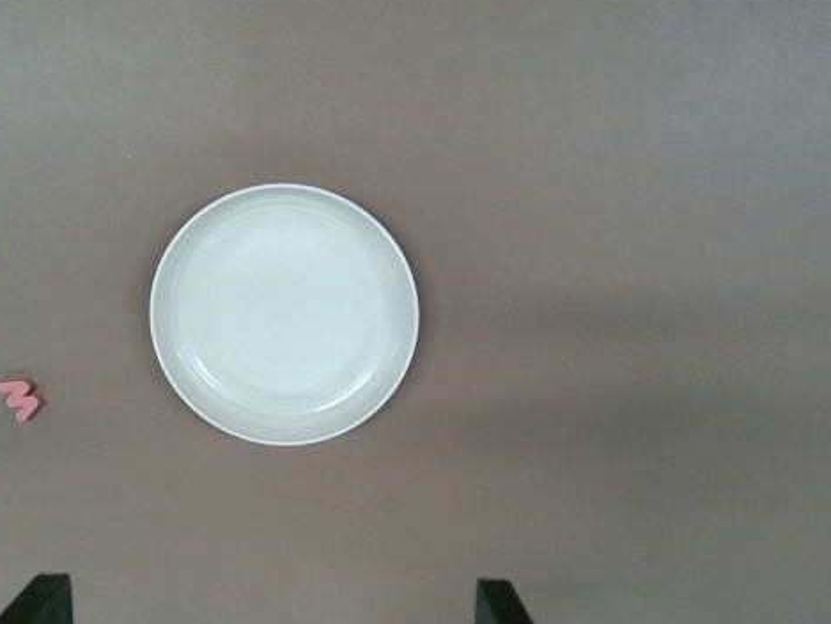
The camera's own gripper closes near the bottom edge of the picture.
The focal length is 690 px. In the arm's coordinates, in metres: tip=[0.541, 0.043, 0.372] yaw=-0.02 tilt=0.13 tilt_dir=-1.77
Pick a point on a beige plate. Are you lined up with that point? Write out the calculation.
Beige plate: pixel (282, 316)
Where the gripper would land: (316, 306)
Error right in the picture ≈ -0.026 m
Error up in the picture ≈ -0.008 m
Picture right, in the arm's axes = (cos(yaw), sin(yaw)) = (cos(-0.02), sin(-0.02)) = (1.000, -0.020)
Picture up, in the arm's axes = (-sin(yaw), cos(yaw)) = (0.020, 1.000)
Move = error right * picture right + error up * picture up = -0.026 * (1.000, -0.020) + (-0.008) * (0.020, 1.000) = (-0.026, -0.007) m
Goal = tip + move = (0.541, 0.043) + (-0.026, -0.007) = (0.515, 0.036) m
Distance to move = sqrt((-0.026)^2 + (-0.007)^2) = 0.027 m
Lined up (within 0.02 m)? 0.027 >= 0.02, so no
